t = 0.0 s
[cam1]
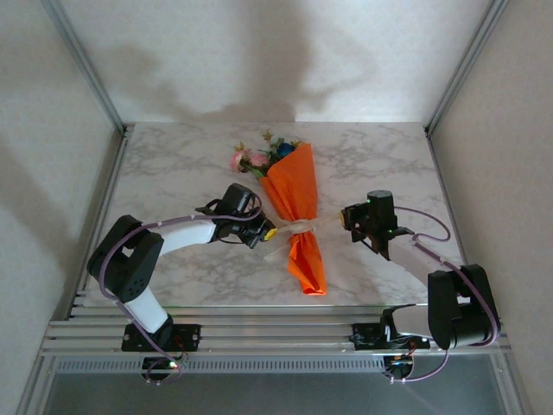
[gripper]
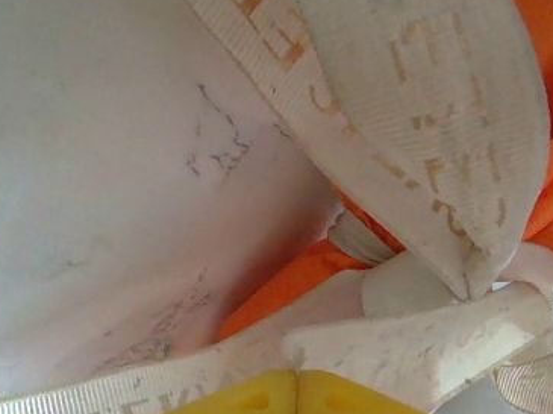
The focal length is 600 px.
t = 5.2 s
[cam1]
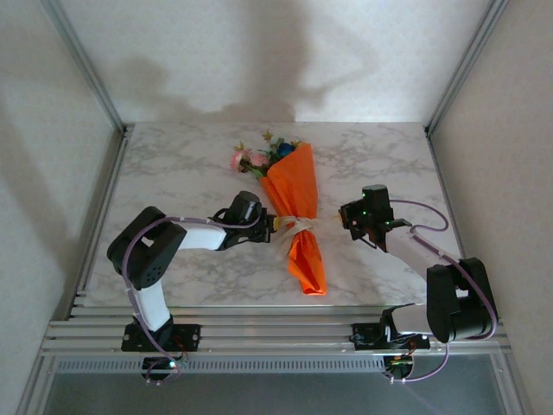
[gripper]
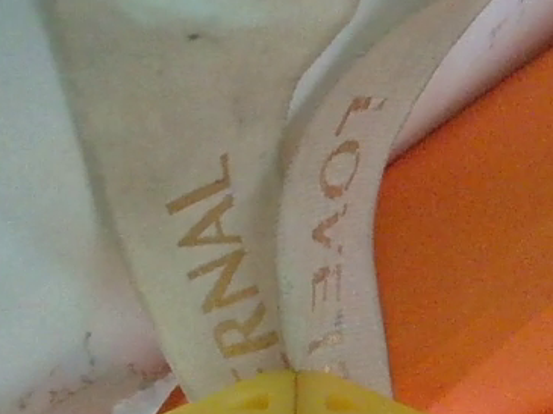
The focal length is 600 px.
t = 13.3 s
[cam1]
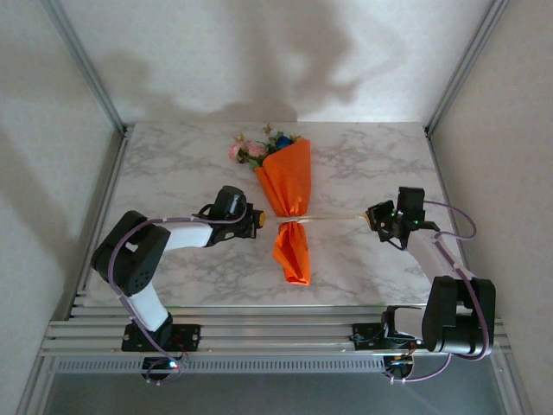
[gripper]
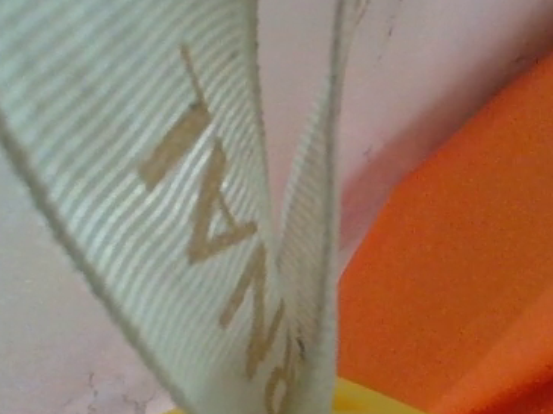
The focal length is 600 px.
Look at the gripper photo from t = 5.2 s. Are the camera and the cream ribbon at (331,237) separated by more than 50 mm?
yes
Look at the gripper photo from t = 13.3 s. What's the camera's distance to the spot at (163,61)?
~53 mm
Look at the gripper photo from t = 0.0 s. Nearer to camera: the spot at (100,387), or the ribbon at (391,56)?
the ribbon at (391,56)
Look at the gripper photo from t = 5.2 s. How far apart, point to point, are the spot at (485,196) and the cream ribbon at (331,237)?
~30 mm
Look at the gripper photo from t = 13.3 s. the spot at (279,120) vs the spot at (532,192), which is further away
the spot at (532,192)
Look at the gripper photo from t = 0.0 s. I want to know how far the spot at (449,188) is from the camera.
~88 mm
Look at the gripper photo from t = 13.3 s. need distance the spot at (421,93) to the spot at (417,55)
~16 mm
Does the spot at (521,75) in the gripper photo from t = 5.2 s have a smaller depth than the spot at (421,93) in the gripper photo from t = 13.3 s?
yes
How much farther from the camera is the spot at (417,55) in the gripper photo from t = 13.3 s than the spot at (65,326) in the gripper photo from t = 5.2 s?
28 mm
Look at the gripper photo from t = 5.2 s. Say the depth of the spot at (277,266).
~84 mm
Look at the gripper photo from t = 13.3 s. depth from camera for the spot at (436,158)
~149 mm
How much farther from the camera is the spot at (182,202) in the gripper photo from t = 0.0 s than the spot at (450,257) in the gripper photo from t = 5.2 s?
37 mm
